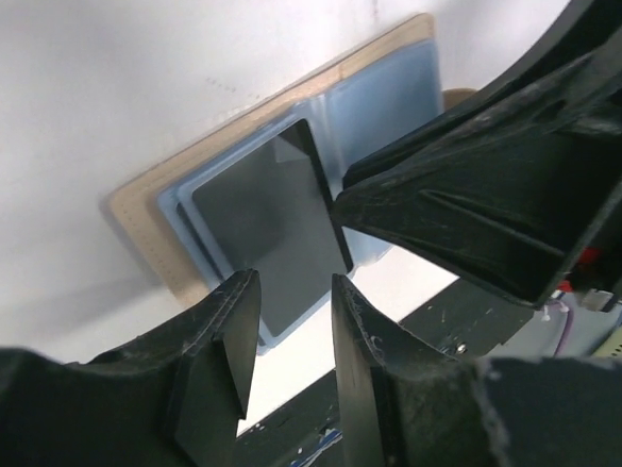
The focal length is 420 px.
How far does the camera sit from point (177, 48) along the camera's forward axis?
0.13 metres

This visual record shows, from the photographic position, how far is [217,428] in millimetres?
82

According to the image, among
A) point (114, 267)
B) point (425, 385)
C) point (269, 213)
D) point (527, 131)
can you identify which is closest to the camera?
point (425, 385)

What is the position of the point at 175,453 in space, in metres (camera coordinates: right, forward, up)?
(-0.021, 0.065, -0.035)

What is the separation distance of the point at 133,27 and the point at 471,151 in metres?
0.11

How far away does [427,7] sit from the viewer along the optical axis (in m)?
0.19

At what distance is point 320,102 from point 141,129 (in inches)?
2.75

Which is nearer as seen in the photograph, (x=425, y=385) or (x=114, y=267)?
(x=425, y=385)

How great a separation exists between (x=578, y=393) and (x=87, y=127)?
135 mm

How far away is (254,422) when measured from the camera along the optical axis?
0.758 feet

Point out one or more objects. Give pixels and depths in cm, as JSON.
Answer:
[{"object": "dark card", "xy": [265, 234], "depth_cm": 17.1}]

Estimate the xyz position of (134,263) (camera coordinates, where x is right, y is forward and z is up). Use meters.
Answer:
(-0.064, 0.150, -0.011)

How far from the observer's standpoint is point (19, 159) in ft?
0.38

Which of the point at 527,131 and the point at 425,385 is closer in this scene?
the point at 425,385

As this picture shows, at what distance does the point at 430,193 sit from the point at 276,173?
0.06 metres

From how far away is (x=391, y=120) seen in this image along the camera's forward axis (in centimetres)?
19.1

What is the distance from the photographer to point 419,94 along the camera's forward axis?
0.639ft

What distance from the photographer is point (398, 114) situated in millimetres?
192
